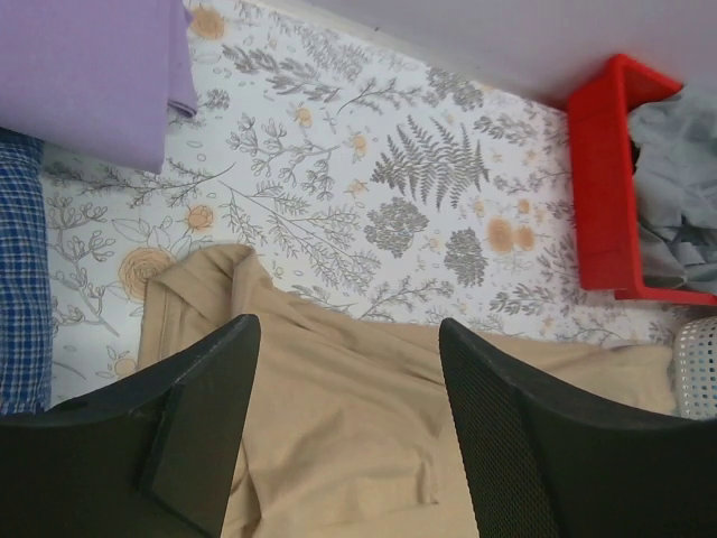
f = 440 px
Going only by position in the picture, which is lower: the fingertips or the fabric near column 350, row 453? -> The fabric near column 350, row 453.
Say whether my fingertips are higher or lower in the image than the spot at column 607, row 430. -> Higher.
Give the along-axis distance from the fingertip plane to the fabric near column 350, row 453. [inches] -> 1.4 inches.
